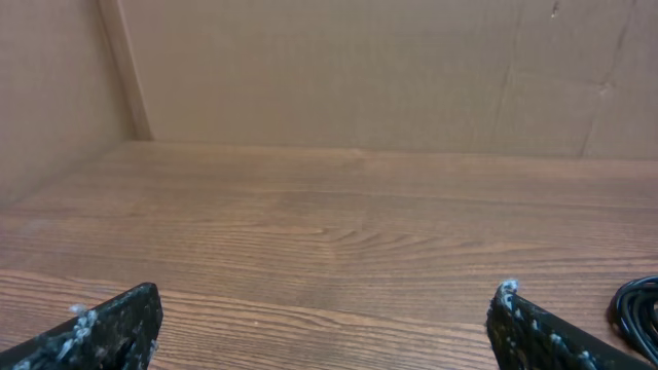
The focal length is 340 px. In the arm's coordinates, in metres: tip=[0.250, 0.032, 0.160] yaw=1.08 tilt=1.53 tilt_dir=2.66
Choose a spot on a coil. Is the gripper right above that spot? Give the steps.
Coil: at (636, 309)
Going straight down, the gripper lands: below the image
Offset right in the image ~ 0.249 m
Offset up in the image ~ 0.125 m
Image right, in the arm's axes = (cos(yaw), sin(yaw)) = (cos(1.08), sin(1.08)) = (0.471, 0.882)
Image up, in the arm's axes = (-sin(yaw), cos(yaw)) = (-0.882, 0.471)
Move = offset right * image right + offset up * image up = 0.249 * (0.471, 0.882) + 0.125 * (-0.882, 0.471) = (0.007, 0.278) m
Goal = tip + move = (0.250, 0.032) + (0.007, 0.278) = (0.257, 0.310) m
Distance to move = sqrt(0.007**2 + 0.278**2) = 0.278 m
Lined up (within 0.02 m)? 0.278 >= 0.02, so no
